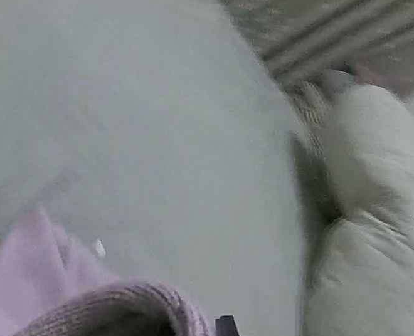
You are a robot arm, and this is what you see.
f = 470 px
Query: Can you tell how far the spot at pixel <133, 195> is from the camera? In centimetres, please. Return JSON.
Result: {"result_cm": 49.1}
Query: Which of these two is further from the camera: the spot at pixel <307, 256>, the spot at pixel <268, 109>? Return JSON.
Result: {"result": "spot at pixel <268, 109>"}
Query: How far back from the lens is the spot at pixel <88, 283>? In centimetres, please. Return JSON.
Result: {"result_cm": 33.7}
Query: Estimate the distance from the camera to the spot at pixel <270, 223>. In centimetres, please. Return JSON.
Result: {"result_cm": 79.3}
Query: the depth at the spot at pixel <16, 46>? In centimetres, please. Return JSON.
Result: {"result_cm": 44.2}
